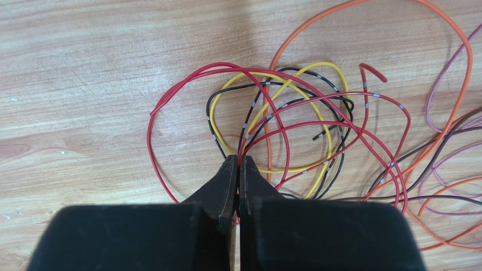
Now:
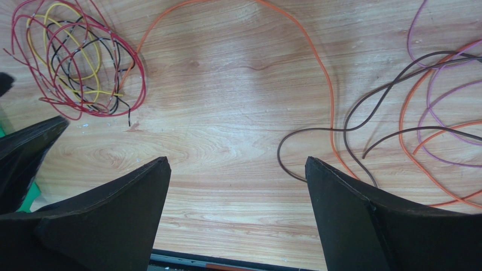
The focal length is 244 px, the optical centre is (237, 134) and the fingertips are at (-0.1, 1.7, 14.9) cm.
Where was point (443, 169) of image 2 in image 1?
[435, 219]
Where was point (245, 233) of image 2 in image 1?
out of view
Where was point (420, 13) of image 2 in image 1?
[440, 78]
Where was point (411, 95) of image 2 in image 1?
[421, 157]
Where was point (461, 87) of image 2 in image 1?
[465, 149]
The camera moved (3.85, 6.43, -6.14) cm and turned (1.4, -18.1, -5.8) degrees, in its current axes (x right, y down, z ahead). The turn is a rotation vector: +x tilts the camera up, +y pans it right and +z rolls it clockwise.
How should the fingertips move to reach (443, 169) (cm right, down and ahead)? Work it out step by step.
In image 1: (435, 219)
Lens distortion: small
With the camera's turn undone = (435, 219) rotated by (-1.4, 18.1, 5.8) degrees = (602, 297)
Parallax in x = 602 - 443 = 159 px
Pixels from centre = 602 - 237 = 365 px
Depth = (focal length × move right - pixels from centre × move ahead) / parallax = (244 × 3.85 - 365 × (-6.14)) / 159 = (939.4 - (-2241.1)) / 159 = 3180.5 / 159 = 20.0 cm
Right of the camera ≈ 17.1 cm
Down from the camera ≈ 2.9 cm
Offset = (right, down, depth) - fingertips = (17.1, 2.9, 20.0) - (-0.1, 1.7, 14.9) = (17.2, 1.2, 5.1) cm
Between the fingers? no
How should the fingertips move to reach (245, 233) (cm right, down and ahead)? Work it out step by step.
In image 1: out of view, so can't triangulate
Depth by eye ≈ 29.9 cm
Right of the camera = (x - centre x) × depth / focal length = (245 - 237) × 29.9 / 244 = 1.0 cm
Down from the camera = (y - centre y) × depth / focal length = (233 - 134) × 29.9 / 244 = 12.1 cm
Offset = (right, down, depth) - fingertips = (1.0, 12.1, 29.9) - (-0.1, 1.7, 14.9) = (1.1, 10.4, 15.0) cm
Between the fingers? no
